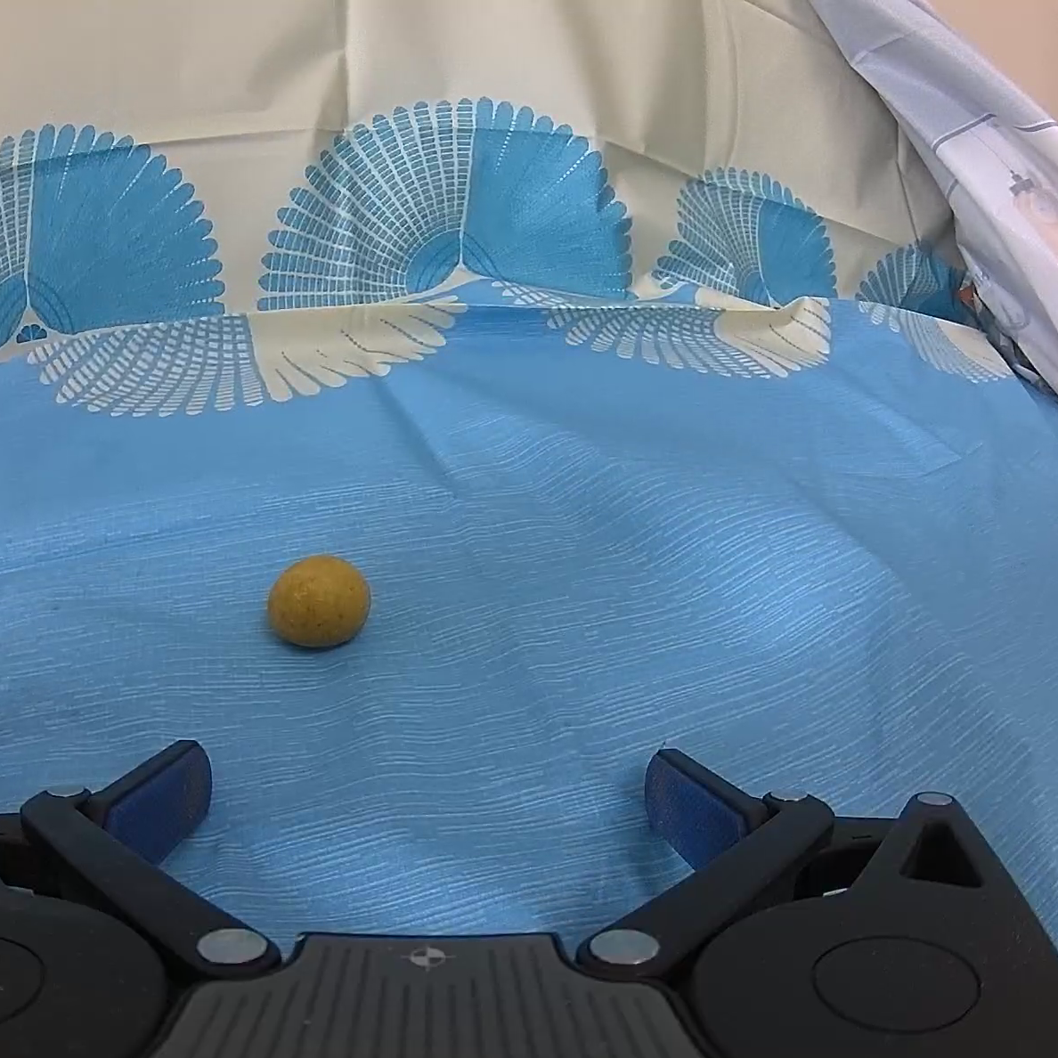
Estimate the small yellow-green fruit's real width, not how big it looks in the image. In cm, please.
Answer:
2.7
